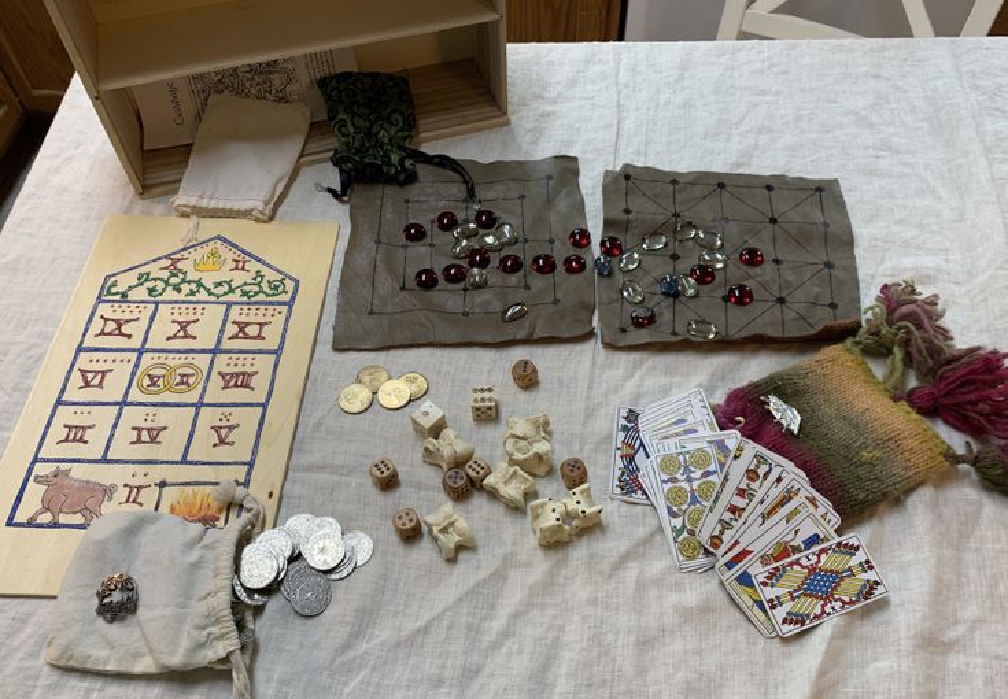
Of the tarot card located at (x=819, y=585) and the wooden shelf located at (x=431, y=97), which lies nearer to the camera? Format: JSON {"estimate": "tarot card"}
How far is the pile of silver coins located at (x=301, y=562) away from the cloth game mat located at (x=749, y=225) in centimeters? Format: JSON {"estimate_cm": 47.3}
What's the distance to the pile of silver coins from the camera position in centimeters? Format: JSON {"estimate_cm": 81.8}
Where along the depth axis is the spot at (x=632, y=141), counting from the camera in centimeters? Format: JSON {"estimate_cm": 108.0}
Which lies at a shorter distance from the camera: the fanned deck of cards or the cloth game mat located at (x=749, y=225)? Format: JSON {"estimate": "fanned deck of cards"}
